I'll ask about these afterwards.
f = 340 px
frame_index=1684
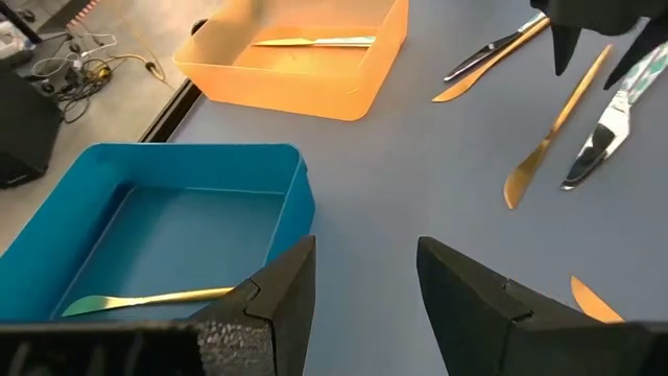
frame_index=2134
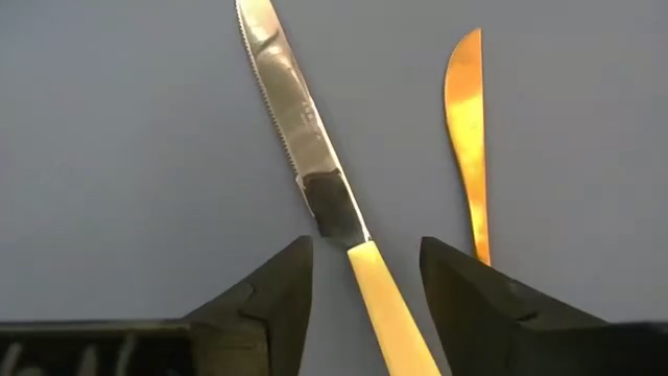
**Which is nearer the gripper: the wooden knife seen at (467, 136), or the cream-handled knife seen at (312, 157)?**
The cream-handled knife

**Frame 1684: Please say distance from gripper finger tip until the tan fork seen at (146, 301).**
28cm

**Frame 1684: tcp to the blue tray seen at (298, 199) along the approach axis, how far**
16cm

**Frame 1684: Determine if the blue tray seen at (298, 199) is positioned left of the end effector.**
Yep

